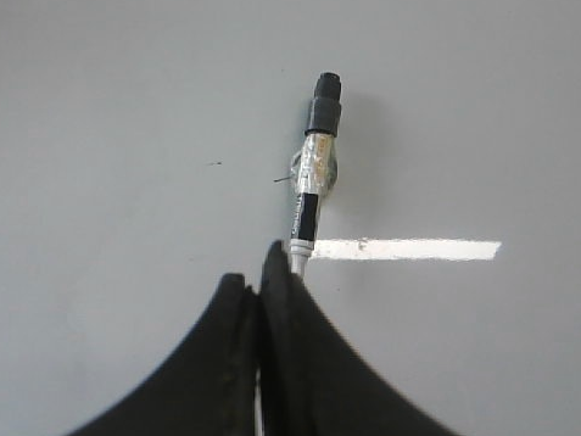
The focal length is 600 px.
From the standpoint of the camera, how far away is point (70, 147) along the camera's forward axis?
37.7 cm

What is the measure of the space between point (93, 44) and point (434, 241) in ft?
0.842

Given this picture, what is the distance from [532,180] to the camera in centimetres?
38.9

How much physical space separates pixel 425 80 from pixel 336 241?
4.83 inches

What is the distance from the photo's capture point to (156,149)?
380 millimetres

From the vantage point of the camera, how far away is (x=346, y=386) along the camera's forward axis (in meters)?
0.081

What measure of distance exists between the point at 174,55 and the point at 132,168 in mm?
81

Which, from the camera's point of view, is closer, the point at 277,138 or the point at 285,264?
the point at 285,264

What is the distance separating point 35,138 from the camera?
14.85 inches

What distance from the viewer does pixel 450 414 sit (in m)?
0.366

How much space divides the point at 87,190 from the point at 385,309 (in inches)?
7.91

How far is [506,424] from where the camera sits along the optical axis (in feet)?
1.206

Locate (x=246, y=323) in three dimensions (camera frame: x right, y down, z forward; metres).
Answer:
(-0.008, 0.019, 0.111)

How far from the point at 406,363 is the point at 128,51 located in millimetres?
265

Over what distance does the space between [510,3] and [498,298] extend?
0.198 meters

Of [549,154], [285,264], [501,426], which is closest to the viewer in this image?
[285,264]

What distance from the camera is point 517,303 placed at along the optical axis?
0.378 meters

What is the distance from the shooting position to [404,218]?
0.382m

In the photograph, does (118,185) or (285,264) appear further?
(118,185)

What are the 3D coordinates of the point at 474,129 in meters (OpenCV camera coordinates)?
(0.119, -0.058, 0.392)

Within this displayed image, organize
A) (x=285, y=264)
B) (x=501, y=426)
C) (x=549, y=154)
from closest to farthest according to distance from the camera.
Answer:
(x=285, y=264), (x=501, y=426), (x=549, y=154)

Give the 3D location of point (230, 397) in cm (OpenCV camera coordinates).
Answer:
(-0.7, 2.2, 7.6)
